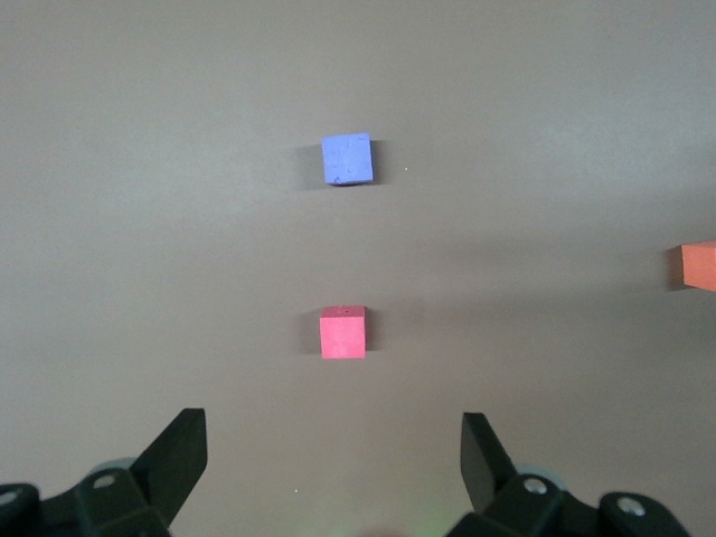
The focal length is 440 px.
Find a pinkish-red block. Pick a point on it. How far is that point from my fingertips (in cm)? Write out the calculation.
Where the fingertips would meet: at (334, 437), depth ≈ 16.4 cm
Pinkish-red block: at (341, 321), depth ≈ 59.2 cm
Ahead = object depth - fingertip depth = 59.2 - 16.4 = 42.8 cm
Right of the fingertips ≈ -1.7 cm
Down from the fingertips ≈ 0.4 cm
Total distance = √(ahead² + right² + down²) = √(42.8² + (-1.7)² + 0.4²) = 42.8 cm
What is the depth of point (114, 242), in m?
0.638
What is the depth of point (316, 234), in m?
0.630
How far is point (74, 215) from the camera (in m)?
0.632
